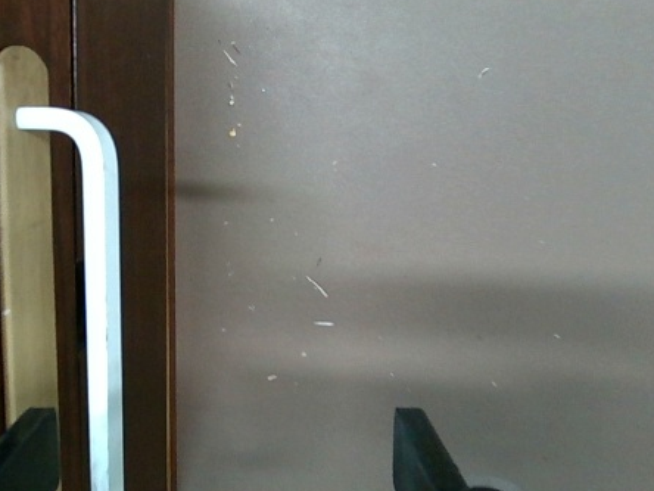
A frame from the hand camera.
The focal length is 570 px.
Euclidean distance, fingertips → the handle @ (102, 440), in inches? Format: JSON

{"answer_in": 2.2}

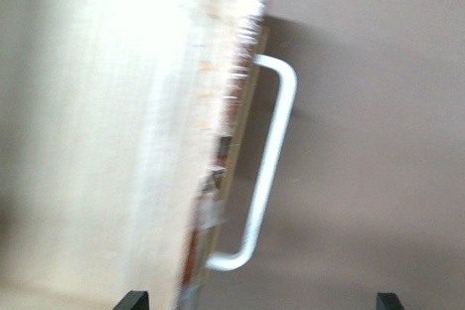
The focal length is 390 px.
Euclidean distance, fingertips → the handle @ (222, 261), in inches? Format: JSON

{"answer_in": 5.5}

